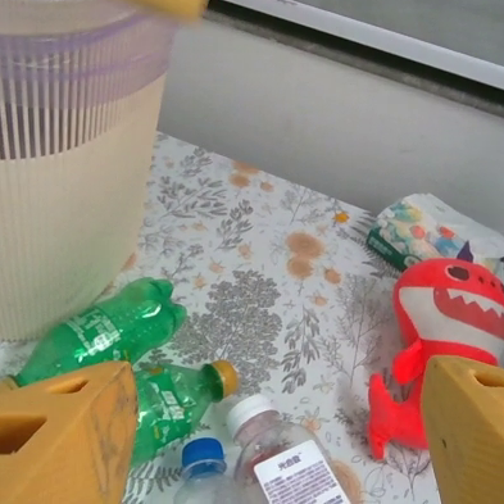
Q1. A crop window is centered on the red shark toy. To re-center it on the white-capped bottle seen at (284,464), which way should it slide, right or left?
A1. left

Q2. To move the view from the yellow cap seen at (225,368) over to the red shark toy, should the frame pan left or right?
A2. right

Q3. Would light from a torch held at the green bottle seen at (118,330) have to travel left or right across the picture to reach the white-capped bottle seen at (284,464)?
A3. right

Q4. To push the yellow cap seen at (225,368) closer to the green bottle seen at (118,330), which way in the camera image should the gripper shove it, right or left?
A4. left

